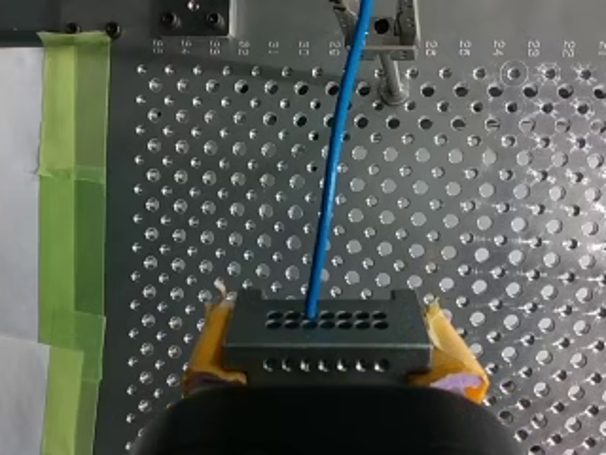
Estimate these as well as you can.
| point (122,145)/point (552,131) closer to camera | Point (552,131) |
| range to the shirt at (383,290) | Not in the image |
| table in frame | Yes |
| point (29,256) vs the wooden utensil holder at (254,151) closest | Not visible |
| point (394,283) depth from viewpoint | 36.2 centimeters |
